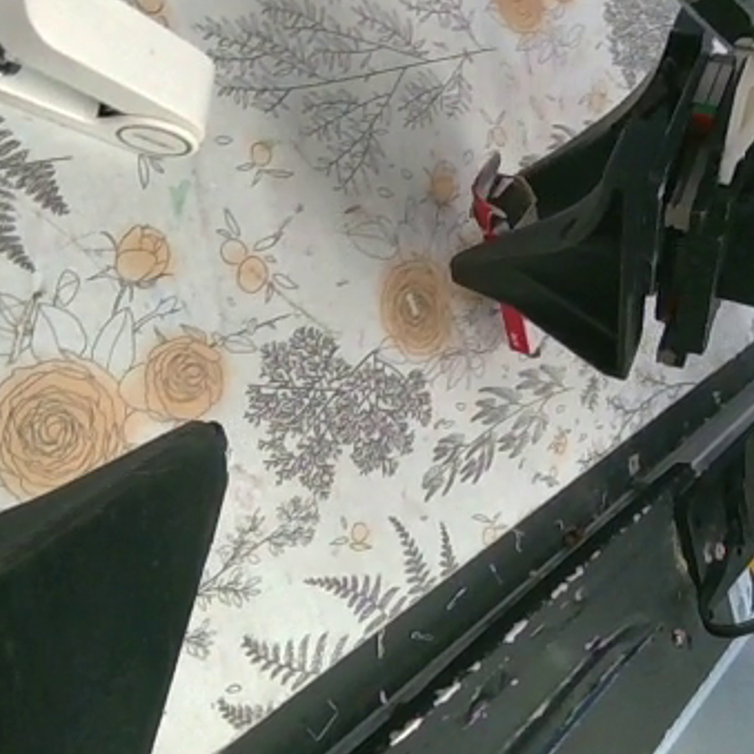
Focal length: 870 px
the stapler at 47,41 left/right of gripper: left
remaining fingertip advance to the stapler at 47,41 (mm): 103
